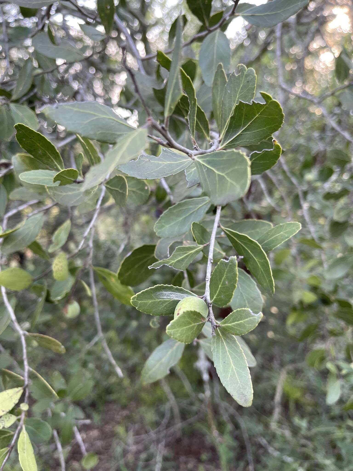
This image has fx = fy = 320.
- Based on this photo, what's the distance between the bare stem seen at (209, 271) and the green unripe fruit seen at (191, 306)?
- 2.1 centimetres
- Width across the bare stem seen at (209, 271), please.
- 0.2 centimetres
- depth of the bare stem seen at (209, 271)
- 14.4 centimetres
